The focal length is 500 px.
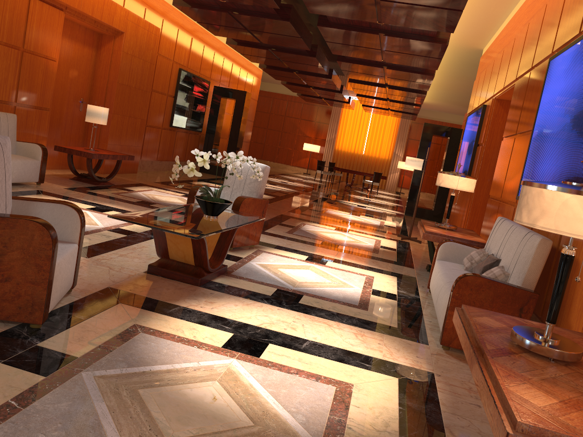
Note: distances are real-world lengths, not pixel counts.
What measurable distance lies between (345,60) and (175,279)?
8.37 meters

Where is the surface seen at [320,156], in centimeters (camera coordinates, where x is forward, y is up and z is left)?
(2548, 213, -145)

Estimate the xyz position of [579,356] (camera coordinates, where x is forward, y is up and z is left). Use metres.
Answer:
(1.96, -0.61, -1.12)

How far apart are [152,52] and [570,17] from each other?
27.0 ft

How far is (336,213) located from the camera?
10.8 m

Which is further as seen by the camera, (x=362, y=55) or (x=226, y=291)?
(x=362, y=55)

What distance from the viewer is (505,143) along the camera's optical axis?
661cm

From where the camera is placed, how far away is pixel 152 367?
255cm

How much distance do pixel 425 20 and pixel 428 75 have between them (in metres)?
4.12

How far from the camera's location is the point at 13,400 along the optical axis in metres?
2.06

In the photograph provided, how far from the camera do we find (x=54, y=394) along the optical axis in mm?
2155

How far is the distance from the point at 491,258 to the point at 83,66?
319 inches

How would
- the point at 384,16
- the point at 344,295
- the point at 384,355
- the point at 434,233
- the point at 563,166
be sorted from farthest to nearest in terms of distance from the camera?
the point at 384,16 > the point at 434,233 > the point at 344,295 > the point at 563,166 > the point at 384,355

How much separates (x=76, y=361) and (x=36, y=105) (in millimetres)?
6549

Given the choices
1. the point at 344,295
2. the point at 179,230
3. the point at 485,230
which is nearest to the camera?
the point at 179,230

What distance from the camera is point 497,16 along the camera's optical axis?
8996 mm

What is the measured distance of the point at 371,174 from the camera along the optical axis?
20318 millimetres

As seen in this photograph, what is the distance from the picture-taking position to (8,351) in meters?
2.44

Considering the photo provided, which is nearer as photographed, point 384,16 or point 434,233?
point 434,233

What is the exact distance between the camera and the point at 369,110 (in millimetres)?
20893

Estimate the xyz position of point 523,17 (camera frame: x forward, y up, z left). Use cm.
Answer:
(734, 263, -337)

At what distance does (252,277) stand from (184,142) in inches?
378

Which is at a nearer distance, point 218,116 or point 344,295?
point 344,295
